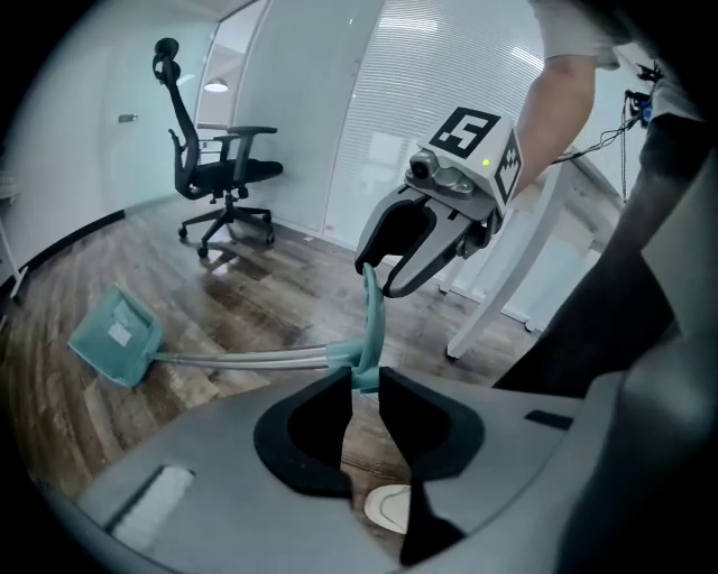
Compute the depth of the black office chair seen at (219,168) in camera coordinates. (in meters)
0.608 m
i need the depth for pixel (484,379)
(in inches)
21.8 in
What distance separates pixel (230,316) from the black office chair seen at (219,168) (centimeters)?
75.4 cm
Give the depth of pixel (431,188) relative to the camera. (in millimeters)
147 mm
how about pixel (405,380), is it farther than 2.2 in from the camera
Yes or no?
yes
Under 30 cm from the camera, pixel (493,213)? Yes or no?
yes
